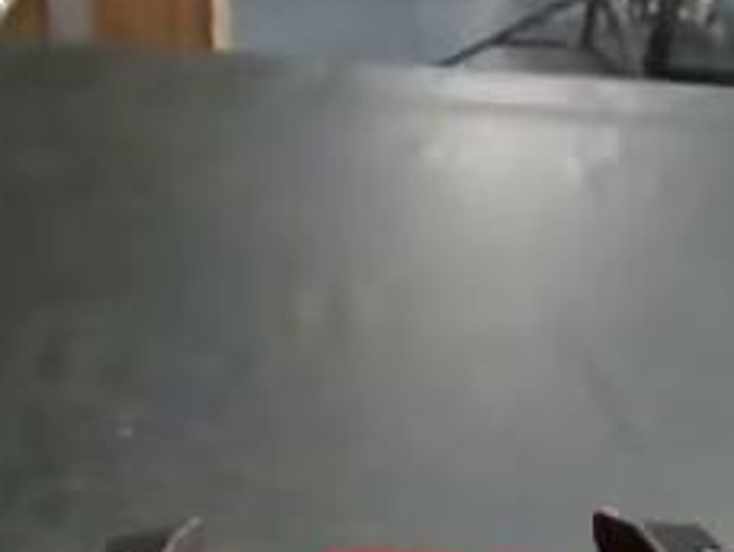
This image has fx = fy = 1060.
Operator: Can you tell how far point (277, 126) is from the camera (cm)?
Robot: 50.6
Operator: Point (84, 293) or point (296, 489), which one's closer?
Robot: point (296, 489)
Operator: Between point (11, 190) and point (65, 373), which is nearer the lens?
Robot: point (65, 373)
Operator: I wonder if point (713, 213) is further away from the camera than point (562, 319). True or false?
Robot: true
